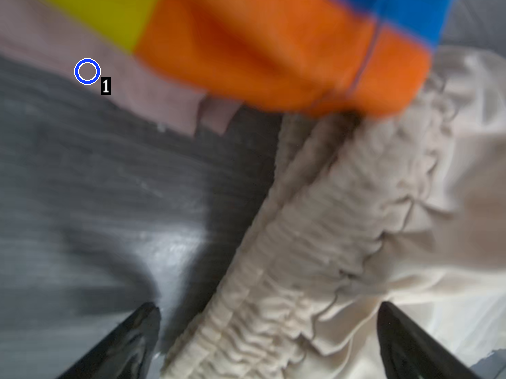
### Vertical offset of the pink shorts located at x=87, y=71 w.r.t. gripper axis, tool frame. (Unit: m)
0.086 up

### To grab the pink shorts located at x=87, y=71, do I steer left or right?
left

